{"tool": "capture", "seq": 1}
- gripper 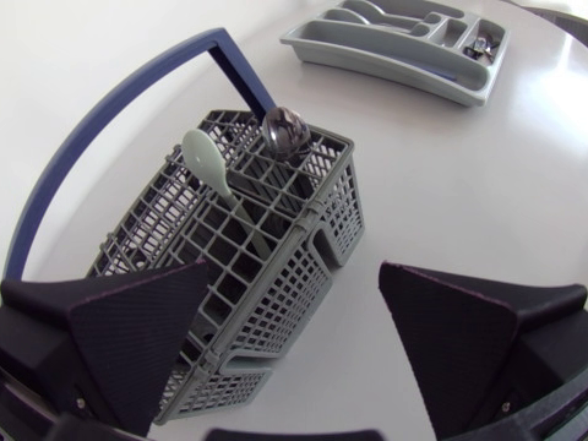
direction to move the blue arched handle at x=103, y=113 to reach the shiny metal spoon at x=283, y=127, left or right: right
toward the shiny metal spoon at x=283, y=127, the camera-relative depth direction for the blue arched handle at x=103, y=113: farther
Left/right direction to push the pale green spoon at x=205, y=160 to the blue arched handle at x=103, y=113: left.
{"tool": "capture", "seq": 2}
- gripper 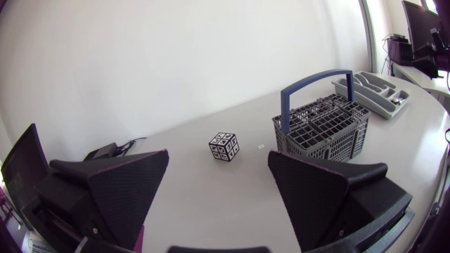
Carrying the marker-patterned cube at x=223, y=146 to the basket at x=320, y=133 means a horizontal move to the right in the frame.
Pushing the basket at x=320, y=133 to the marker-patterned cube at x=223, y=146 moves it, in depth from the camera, farther
